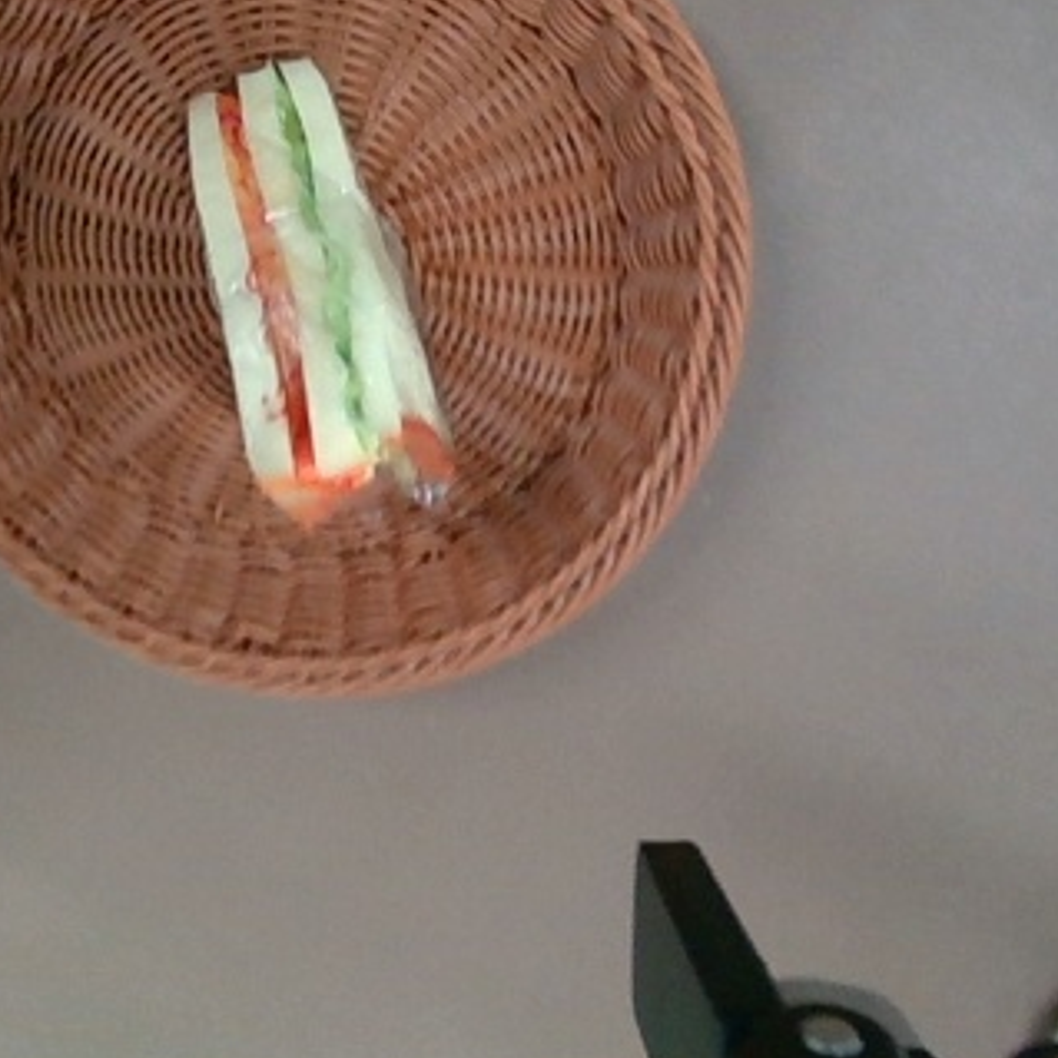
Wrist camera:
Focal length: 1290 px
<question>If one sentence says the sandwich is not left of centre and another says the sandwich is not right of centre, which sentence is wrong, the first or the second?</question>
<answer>the first</answer>
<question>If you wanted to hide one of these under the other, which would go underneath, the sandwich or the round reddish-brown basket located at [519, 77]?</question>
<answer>the sandwich</answer>
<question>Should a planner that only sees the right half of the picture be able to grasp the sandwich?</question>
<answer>no</answer>
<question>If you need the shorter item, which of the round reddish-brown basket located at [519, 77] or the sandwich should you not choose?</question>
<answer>the round reddish-brown basket</answer>
